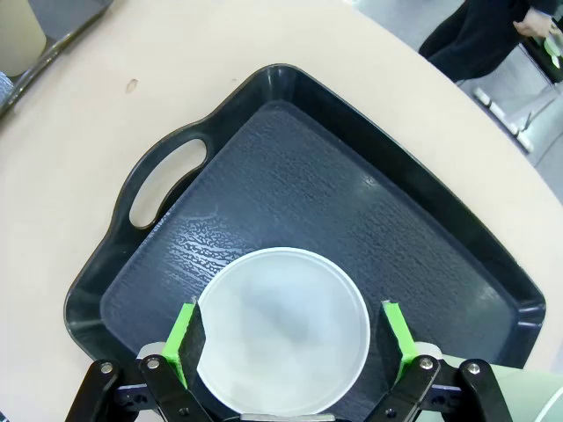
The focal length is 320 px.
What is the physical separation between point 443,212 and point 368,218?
0.07 m

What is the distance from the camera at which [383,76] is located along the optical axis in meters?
0.30

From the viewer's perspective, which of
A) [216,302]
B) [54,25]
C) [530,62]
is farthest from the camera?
[530,62]

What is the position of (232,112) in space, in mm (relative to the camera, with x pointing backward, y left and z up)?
(-249, 43, 87)

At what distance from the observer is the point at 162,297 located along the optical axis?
0.761 feet

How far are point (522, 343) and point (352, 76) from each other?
1.103 ft

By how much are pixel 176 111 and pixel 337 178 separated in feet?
0.51

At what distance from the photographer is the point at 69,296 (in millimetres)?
197

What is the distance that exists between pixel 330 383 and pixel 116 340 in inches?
6.61

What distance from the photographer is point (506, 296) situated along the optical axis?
0.28 metres

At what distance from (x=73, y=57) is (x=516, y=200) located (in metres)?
0.52

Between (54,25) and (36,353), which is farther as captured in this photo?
(54,25)

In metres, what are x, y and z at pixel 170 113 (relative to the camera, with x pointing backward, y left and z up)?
(-0.259, 0.102, 0.093)

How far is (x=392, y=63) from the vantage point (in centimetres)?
30.4

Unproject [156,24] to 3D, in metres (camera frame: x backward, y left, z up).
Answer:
(-0.272, 0.136, 0.205)

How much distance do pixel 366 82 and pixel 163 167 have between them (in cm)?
21.0

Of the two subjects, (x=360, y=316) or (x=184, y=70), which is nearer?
(x=360, y=316)

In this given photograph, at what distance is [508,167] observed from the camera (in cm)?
30.8

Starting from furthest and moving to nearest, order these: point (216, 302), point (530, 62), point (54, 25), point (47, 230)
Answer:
1. point (530, 62)
2. point (54, 25)
3. point (47, 230)
4. point (216, 302)

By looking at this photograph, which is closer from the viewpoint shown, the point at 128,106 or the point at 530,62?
the point at 128,106

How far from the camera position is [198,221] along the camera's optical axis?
245mm

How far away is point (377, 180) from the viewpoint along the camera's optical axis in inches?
10.81

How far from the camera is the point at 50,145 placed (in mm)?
237
